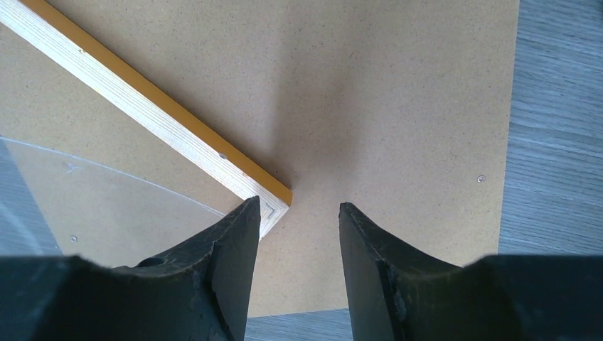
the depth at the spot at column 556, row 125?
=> ~17.8 centimetres
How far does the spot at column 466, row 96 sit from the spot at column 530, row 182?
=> ~7.2 centimetres
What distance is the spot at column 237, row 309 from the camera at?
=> ~10.1 centimetres
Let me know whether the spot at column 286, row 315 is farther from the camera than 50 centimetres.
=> no
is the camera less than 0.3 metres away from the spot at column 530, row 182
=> yes
